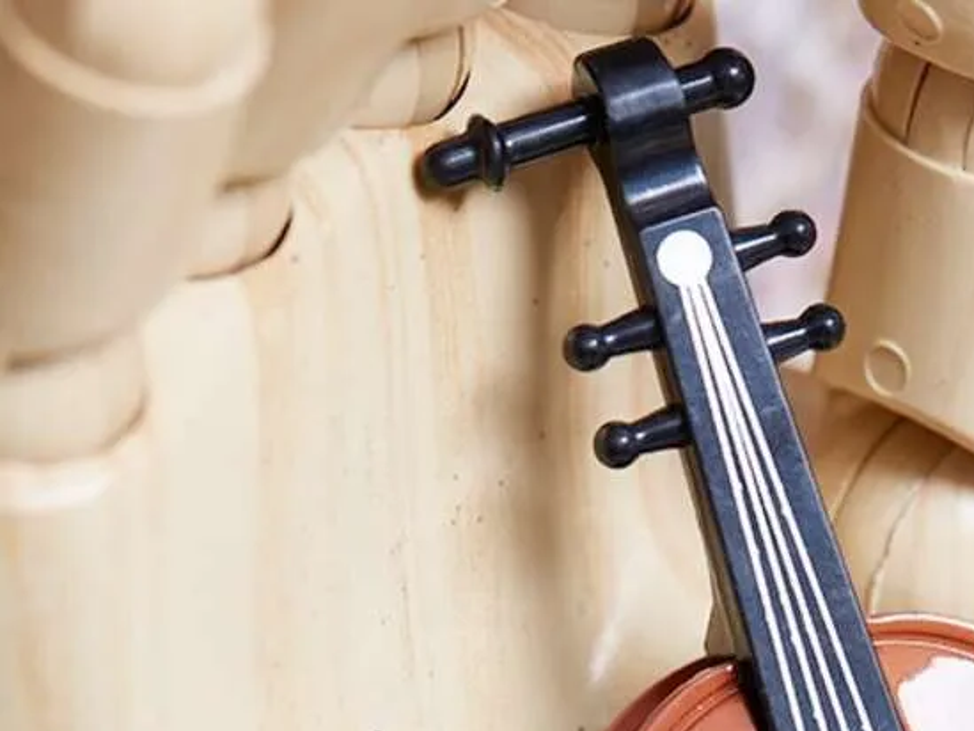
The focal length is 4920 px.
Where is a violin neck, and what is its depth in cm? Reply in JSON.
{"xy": [813, 660], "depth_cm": 26.9}
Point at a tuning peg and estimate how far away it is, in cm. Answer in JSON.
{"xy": [572, 121], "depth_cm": 26.3}
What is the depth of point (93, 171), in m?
0.237
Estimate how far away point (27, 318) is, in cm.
24.3
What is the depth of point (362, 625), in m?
0.269
